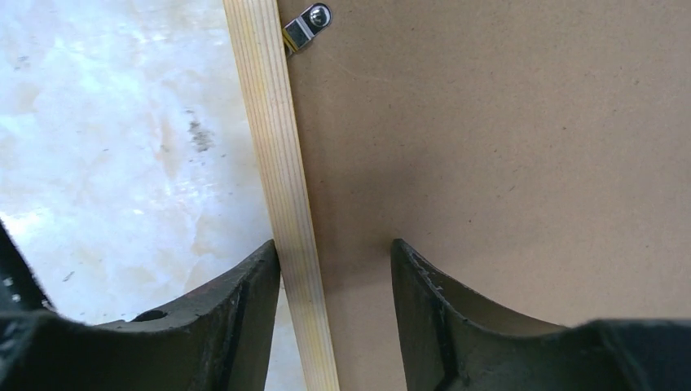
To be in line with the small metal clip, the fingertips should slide 0.9cm to the left.
